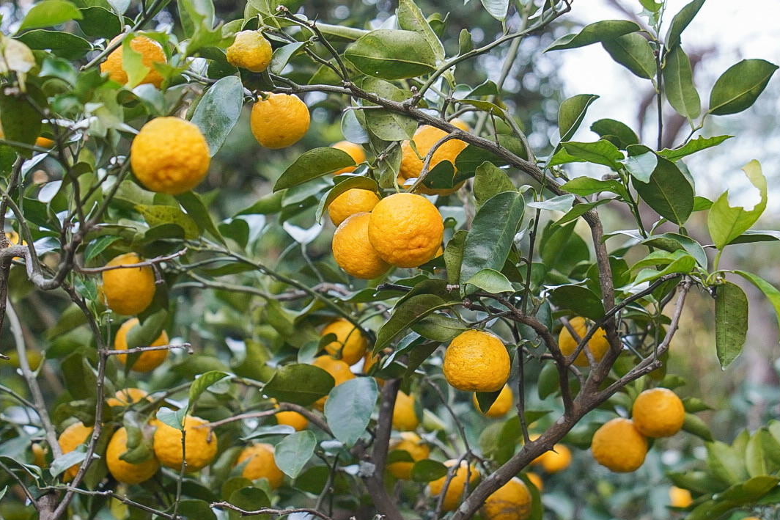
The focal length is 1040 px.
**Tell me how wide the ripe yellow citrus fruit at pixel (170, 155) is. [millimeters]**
~62 millimeters

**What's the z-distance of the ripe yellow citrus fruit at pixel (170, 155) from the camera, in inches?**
~30.4 inches

